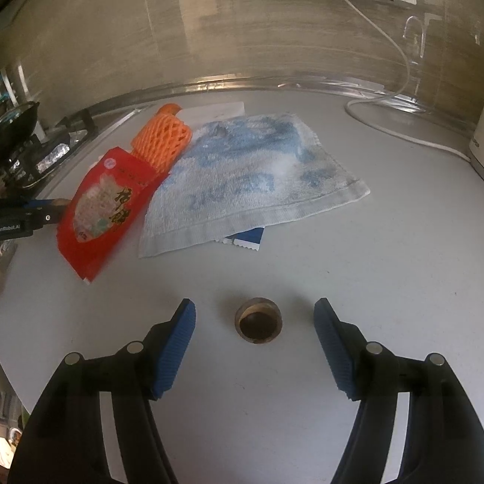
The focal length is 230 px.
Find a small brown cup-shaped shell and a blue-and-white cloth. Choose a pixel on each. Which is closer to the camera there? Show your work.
Small brown cup-shaped shell: at (258, 323), depth ≈ 11.1 cm
Blue-and-white cloth: at (251, 179), depth ≈ 16.8 cm
Comparison: 11.1 < 16.8
Closer: small brown cup-shaped shell
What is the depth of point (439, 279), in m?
0.122
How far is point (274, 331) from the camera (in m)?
0.108
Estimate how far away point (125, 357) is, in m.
0.066
